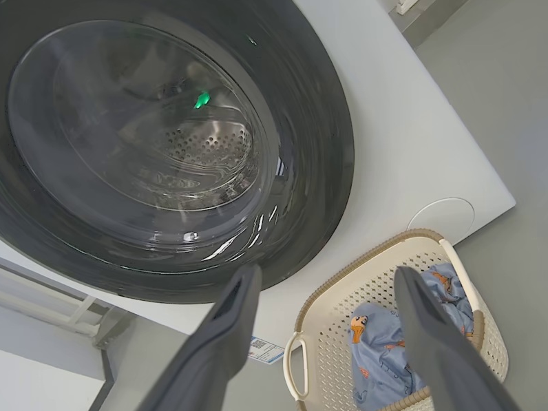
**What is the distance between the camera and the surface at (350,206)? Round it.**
About 0.47 m.

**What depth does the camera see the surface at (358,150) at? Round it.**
About 0.41 m.

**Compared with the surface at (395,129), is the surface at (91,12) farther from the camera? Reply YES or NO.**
NO.

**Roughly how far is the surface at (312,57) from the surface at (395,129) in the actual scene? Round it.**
About 0.15 m.

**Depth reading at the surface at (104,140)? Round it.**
About 0.46 m.

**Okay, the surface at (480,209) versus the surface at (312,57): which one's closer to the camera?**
The surface at (312,57).

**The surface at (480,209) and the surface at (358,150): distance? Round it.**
About 0.23 m.

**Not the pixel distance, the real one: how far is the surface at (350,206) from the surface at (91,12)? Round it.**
About 0.35 m.

